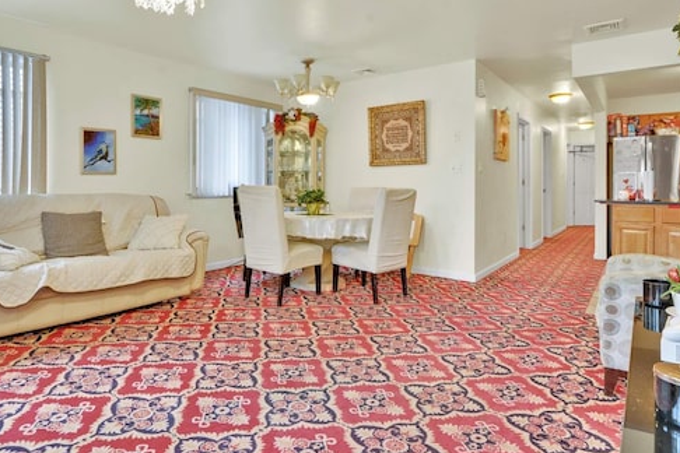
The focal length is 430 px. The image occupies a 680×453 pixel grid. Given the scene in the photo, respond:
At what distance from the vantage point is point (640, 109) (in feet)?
20.7

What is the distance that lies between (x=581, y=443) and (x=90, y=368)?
7.57 ft

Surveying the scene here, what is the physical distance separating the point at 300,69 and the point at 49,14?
2456 mm

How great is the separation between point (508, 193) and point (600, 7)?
2.81 m

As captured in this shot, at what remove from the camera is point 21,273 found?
2.56m

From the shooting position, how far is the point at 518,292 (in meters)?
4.19

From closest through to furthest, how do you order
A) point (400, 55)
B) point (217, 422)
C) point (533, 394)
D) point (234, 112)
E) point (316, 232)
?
1. point (217, 422)
2. point (533, 394)
3. point (316, 232)
4. point (400, 55)
5. point (234, 112)

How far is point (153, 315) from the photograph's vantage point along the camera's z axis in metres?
3.22

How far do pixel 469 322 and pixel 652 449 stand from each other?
246 cm

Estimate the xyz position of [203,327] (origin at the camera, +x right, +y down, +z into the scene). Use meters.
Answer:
(-0.95, 0.70, 2.96)

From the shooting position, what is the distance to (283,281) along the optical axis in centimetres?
355

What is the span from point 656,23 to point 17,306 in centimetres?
514

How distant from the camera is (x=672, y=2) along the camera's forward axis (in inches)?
126

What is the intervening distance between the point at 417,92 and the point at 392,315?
275cm

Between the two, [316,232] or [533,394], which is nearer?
[533,394]

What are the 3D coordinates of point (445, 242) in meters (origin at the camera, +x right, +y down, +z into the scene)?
(1.14, 0.17, 4.86)

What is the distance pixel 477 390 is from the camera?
2.15 m

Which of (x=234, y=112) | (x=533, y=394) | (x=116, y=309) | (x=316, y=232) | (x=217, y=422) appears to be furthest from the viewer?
(x=234, y=112)

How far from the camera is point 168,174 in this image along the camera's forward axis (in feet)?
14.7

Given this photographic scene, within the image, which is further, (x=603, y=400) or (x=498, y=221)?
(x=498, y=221)

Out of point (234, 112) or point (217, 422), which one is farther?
point (234, 112)

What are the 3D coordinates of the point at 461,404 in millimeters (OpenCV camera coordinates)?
(529, 788, 2006)

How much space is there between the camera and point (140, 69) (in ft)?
13.6
